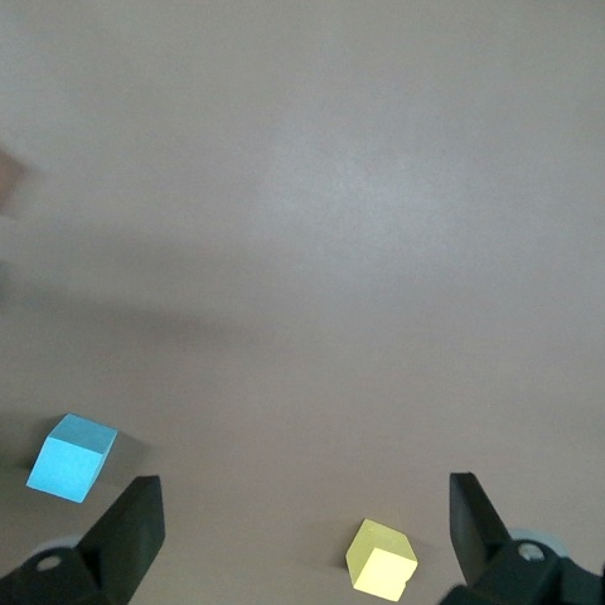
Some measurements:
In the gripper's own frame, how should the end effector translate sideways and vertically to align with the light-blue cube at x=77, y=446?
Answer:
261 millimetres left / 129 millimetres down
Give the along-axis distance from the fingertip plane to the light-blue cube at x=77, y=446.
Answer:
~335 millimetres
